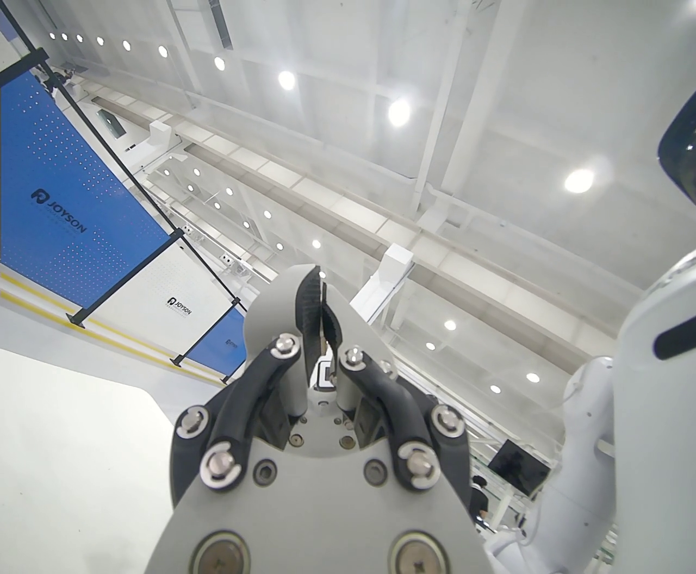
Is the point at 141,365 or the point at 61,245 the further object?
the point at 141,365

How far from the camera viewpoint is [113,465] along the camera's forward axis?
365 mm

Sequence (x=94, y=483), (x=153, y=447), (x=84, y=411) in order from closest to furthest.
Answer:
(x=94, y=483)
(x=84, y=411)
(x=153, y=447)

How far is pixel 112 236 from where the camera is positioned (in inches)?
77.16

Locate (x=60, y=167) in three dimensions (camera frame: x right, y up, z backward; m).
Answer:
(-1.674, 0.765, -1.478)

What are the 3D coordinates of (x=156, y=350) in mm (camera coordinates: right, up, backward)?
(-2025, -713, -2982)

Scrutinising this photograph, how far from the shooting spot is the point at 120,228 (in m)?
1.982

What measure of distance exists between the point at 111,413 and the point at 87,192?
1957 mm

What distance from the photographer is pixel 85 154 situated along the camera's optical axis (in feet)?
5.103

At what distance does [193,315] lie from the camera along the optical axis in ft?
10.311

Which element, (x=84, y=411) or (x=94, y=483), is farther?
(x=84, y=411)

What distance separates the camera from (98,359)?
1869mm

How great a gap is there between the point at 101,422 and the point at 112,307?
7.948 ft

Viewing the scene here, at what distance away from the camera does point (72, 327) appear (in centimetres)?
190.8

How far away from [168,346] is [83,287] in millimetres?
1325

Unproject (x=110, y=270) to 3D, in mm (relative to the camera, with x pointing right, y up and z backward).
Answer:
(-1816, 158, -2080)

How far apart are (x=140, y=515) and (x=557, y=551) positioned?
554 millimetres

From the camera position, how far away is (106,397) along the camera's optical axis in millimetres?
491

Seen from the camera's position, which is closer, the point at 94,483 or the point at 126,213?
the point at 94,483

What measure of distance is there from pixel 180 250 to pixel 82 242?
0.795 metres

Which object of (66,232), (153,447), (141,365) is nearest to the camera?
(153,447)

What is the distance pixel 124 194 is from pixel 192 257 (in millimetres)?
901

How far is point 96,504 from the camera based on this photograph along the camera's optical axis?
0.287 meters
